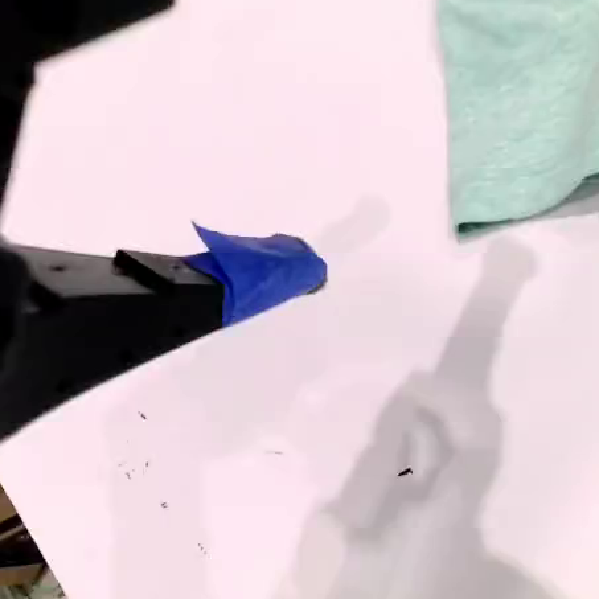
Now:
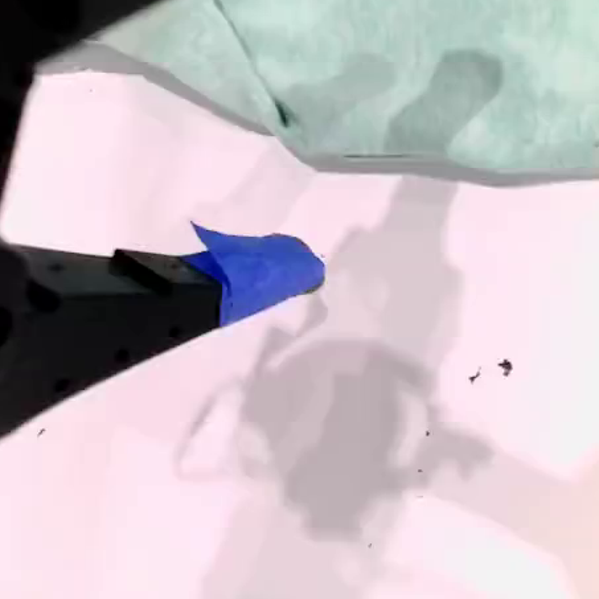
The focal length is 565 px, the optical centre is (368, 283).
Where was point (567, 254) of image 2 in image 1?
out of view
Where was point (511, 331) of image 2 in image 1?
out of view
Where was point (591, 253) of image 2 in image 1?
out of view
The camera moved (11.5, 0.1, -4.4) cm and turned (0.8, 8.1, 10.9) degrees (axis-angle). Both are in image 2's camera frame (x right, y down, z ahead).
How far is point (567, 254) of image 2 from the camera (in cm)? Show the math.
Same point in image 1: out of view, so can't triangulate
Depth ≈ 11.8 cm
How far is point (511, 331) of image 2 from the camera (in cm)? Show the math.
Same point in image 1: out of view, so can't triangulate
Depth ≈ 12.3 cm
